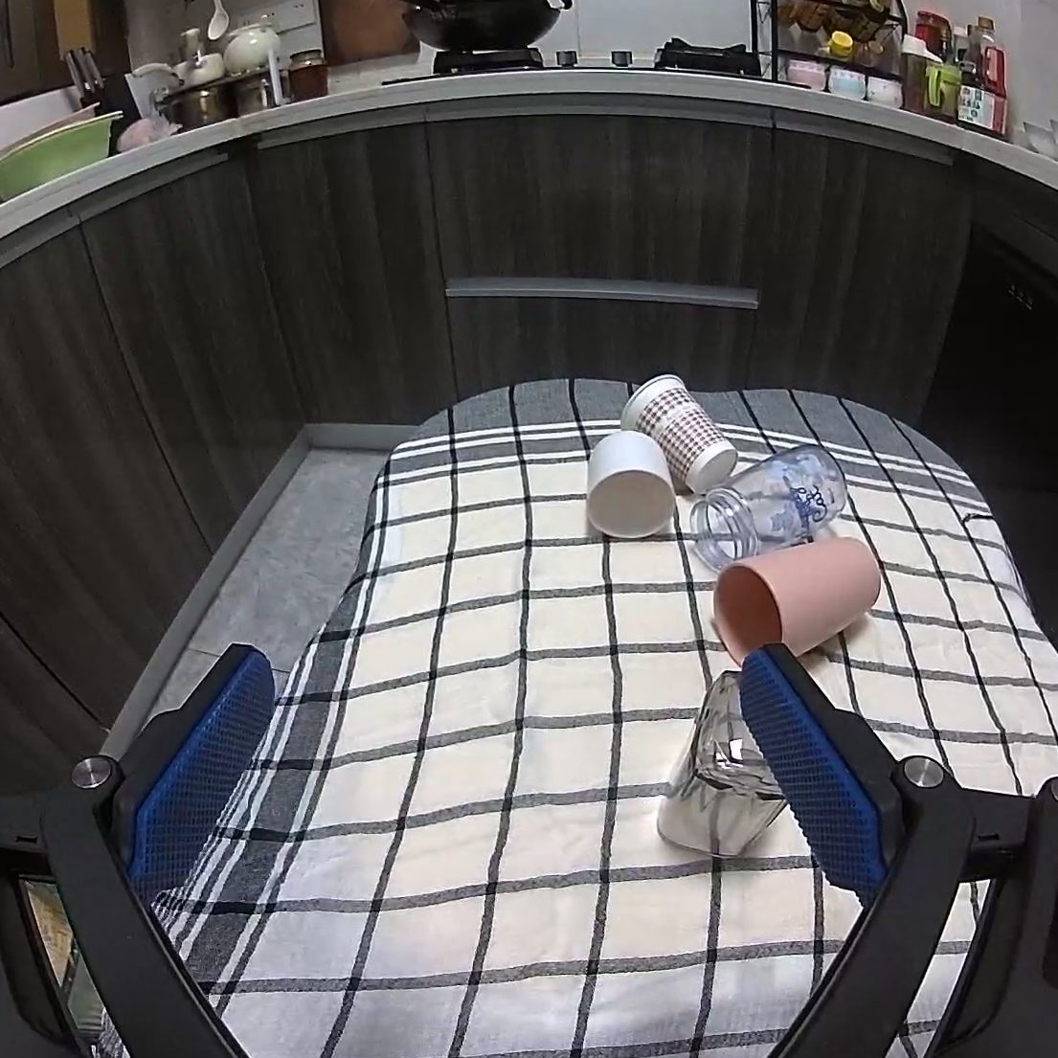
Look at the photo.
A rope from the camera is just long enough to reach the pink cup seen at 795,596. Would it reach the patterned paper cup seen at 676,432 too?

No

Assuming grippers parked at each side edge of the image and the closer one picks things up, will the right gripper pick up the pink cup seen at 795,596?

Yes

If your eyes travel down the frame, which of the pink cup seen at 795,596 or the patterned paper cup seen at 676,432 is the final one they meet?

The pink cup

If paper is unrolled rightward across the image from beyond both, which of the pink cup seen at 795,596 or the wok vanishes under it second?

The pink cup

Which horizontal direction in the image must a gripper holding the wok go to deliver it to the patterned paper cup seen at 676,432, left or right?

Right

If two balls were rolled at equal speed straight from the camera, one to the patterned paper cup seen at 676,432 and one to the pink cup seen at 795,596, which object would be hit first, the patterned paper cup seen at 676,432 or the pink cup seen at 795,596?

The pink cup

